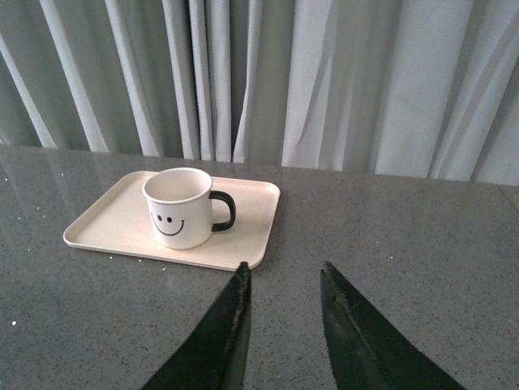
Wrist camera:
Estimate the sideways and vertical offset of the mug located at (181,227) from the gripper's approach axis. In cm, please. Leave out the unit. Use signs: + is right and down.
(-11.6, 18.3)
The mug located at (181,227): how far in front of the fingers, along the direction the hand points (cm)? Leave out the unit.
28.5
